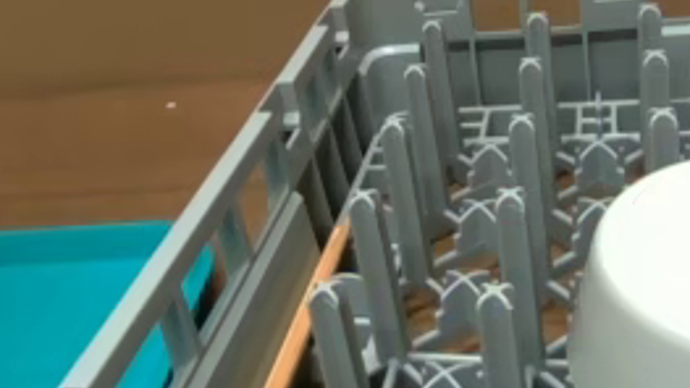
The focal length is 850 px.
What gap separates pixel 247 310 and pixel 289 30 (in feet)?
1.166

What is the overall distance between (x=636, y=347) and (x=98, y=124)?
500mm

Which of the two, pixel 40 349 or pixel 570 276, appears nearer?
pixel 570 276

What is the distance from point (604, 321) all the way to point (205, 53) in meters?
0.482

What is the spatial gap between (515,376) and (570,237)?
15.1cm

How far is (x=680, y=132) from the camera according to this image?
0.444 m

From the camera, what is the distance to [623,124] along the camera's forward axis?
0.469m

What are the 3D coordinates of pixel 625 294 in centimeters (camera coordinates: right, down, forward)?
(7.7, 2.7, 24.0)

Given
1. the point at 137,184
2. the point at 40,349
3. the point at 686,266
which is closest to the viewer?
the point at 686,266

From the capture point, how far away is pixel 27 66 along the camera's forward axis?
712mm

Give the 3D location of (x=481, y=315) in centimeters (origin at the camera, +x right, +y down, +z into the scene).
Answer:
(3.9, 3.4, 25.1)

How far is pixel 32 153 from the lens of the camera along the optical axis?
0.622m

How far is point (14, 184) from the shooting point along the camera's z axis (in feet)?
1.918

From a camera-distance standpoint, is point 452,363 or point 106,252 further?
point 106,252

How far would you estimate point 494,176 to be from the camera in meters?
0.431

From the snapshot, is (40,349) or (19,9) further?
(19,9)

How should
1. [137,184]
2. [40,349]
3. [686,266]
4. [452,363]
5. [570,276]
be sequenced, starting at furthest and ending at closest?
[137,184], [40,349], [570,276], [452,363], [686,266]

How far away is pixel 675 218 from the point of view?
0.846 feet

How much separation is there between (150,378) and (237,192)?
108 millimetres

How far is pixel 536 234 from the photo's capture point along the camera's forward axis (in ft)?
1.264

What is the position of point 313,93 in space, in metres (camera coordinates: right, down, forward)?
(-0.016, -0.050, 0.416)

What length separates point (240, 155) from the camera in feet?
1.099

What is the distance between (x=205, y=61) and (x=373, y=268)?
1.267 ft
